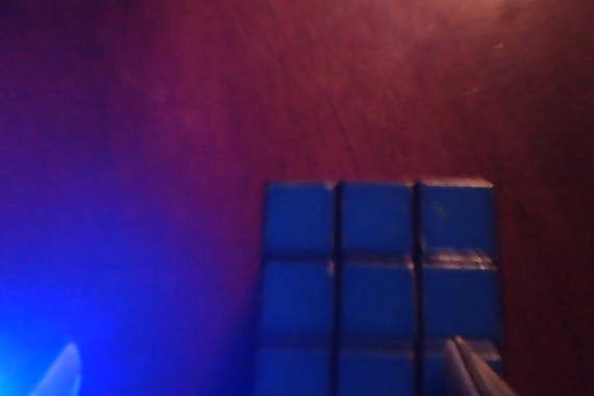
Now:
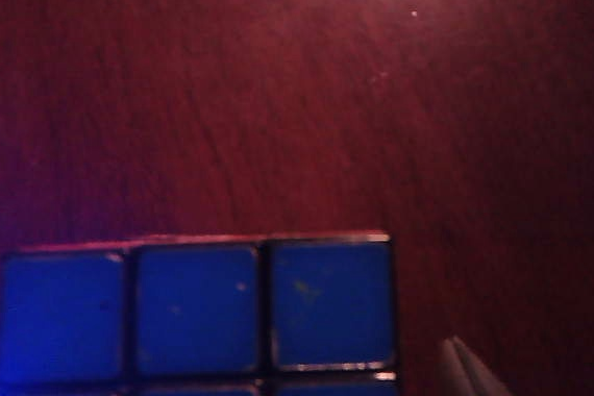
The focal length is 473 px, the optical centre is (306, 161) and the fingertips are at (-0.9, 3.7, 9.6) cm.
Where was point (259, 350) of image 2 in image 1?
[413, 243]
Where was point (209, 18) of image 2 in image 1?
[346, 47]
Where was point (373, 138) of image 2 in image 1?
[465, 135]
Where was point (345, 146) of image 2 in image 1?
[443, 140]
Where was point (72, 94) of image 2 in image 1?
[249, 98]
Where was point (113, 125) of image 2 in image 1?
[277, 120]
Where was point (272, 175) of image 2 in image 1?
[388, 159]
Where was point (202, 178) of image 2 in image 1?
[338, 160]
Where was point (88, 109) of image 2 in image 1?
[260, 109]
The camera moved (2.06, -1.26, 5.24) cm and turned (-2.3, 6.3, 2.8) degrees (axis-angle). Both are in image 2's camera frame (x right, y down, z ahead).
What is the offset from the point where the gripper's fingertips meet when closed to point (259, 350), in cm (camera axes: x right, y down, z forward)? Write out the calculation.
Same point in image 1: (413, 243)
Lens distortion: small
Without the rotation = (413, 243) rotated by (2.3, -6.3, -2.8) degrees = (362, 218)
Parallax in y = 218 - 350 = -132 px
Pixels from centre = 218 - 161 = 57 px
Depth = (focal length × move down - pixels from centre × move ahead) / parallax = (473 × (-1.26) - 57 × 5.24) / (-132) = (-595.98 - 298.68) / (-132) = -894.66 / (-132) = 6.8 cm
Right of the camera = (x - centre x) × depth / focal length = (259 - 306) × 6.8 / 473 = -0.7 cm
Down from the camera = (y - centre y) × depth / focal length = (350 - 161) × 6.8 / 473 = 2.7 cm
From the fingertips = (right, down, depth) - fingertips = (-0.7, 2.7, 6.8) - (-0.9, 3.7, 9.6) = (0.2, -1.0, -2.8) cm
Between the fingers? no
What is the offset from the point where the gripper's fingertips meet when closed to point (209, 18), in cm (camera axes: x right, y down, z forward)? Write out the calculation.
Same point in image 1: (346, 47)
Lens distortion: small
Without the rotation = (346, 47) rotated by (2.3, -6.3, -2.8) degrees = (288, 26)
Parallax in x = 288 - 209 = 79 px
Pixels from centre = 288 - 306 = -18 px
Depth = (focal length × move right - pixels from centre × move ahead) / parallax = (473 × 2.06 - (-18) × 5.24) / 79 = (974.38 - (-94.32)) / 79 = 1068.7 / 79 = 13.5 cm
Right of the camera = (x - centre x) × depth / focal length = (209 - 306) × 13.5 / 473 = -2.8 cm
Down from the camera = (y - centre y) × depth / focal length = (18 - 161) × 13.5 / 473 = -4.1 cm
From the fingertips = (right, down, depth) - fingertips = (-2.8, -4.1, 13.5) - (-0.9, 3.7, 9.6) = (-1.9, -7.8, 3.9) cm
Between the fingers? no
